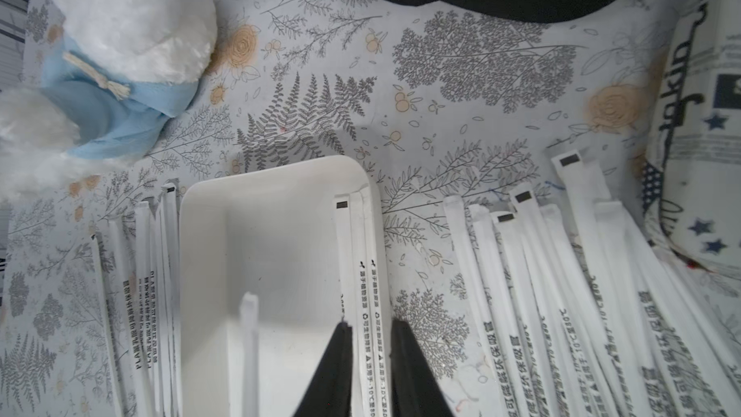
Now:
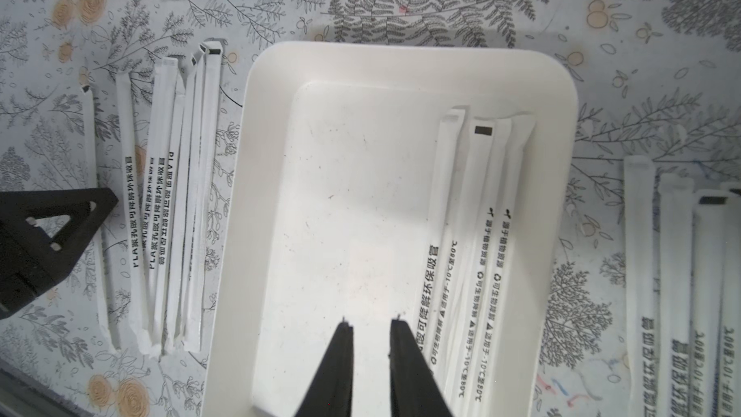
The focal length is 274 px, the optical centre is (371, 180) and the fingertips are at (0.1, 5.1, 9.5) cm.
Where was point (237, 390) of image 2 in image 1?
out of view
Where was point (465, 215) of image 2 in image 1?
[345, 272]
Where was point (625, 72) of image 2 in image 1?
[428, 137]
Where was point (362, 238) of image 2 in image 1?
[285, 306]
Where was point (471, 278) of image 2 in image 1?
[359, 320]
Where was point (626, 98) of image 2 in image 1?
[434, 155]
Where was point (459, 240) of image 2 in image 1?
[344, 292]
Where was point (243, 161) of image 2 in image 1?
[190, 270]
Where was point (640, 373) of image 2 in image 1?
[494, 369]
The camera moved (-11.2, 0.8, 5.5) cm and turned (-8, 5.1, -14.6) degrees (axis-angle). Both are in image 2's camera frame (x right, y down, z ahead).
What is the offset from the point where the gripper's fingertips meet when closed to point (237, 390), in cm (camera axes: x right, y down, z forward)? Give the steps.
In image 1: out of view, so can't triangulate
Depth: about 19.9 cm
Right of the camera: about -9.7 cm
Down from the camera: about 14.3 cm
Offset = (right, down, depth) - fingertips = (-9.7, 14.3, 19.9) - (0.1, 5.1, 9.5) = (-9.8, 9.2, 10.4) cm
Between the fingers? no
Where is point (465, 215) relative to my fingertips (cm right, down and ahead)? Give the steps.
In image 1: (345, 272)
Lens distortion: small
With the camera's turn undone = (345, 272) rotated by (8, -5.1, 14.6) degrees = (304, 220)
Shift in x = 304 - 465 = -161 px
Pixels from centre = 304 - 371 = -67 px
Depth = (focal length * move right - pixels from centre * move ahead) / shift = (274 * (-11.2) - (-67) * 5.5) / (-161) = (-3068.8 - (-368.5)) / (-161) = -2700.3 / (-161) = 16.8 cm
Right of the camera: about 5.8 cm
Down from the camera: about 2.0 cm
Offset = (right, down, depth) - fingertips = (5.8, 2.0, 16.8) - (0.1, 5.1, 9.5) = (5.7, -3.1, 7.3) cm
Between the fingers? no
